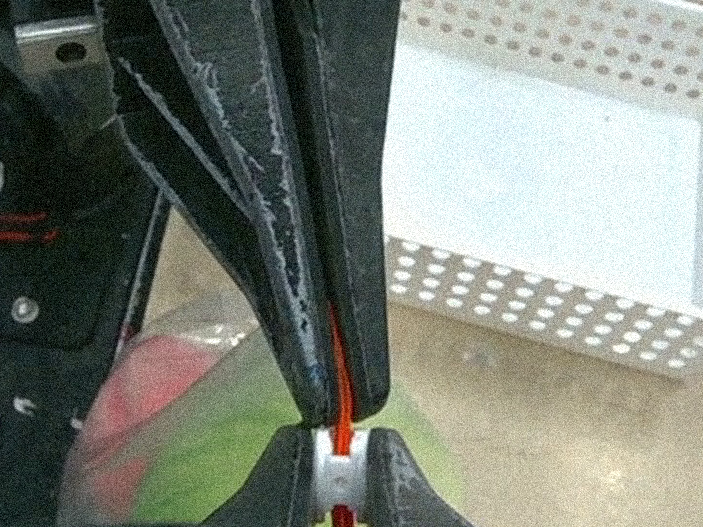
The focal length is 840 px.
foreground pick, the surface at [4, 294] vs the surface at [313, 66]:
The surface at [313, 66].
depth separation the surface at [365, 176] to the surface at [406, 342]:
13 in.
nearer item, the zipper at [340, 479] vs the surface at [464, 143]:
The zipper at [340, 479].
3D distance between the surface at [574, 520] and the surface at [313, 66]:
14 in.
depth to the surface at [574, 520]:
16 in.
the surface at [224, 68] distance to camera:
5 in.
